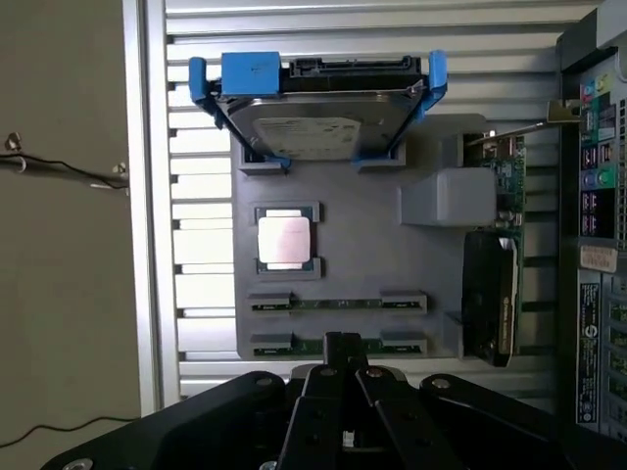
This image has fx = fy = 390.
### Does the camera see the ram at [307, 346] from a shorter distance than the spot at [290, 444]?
No

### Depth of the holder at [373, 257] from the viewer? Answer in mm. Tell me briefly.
Approximately 327 mm.

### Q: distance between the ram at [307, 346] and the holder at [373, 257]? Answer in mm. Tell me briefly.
Best guess: 94 mm.

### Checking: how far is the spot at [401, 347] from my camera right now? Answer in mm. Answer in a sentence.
The depth is 313 mm.

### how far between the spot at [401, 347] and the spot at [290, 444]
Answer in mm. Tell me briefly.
Estimated: 256 mm.

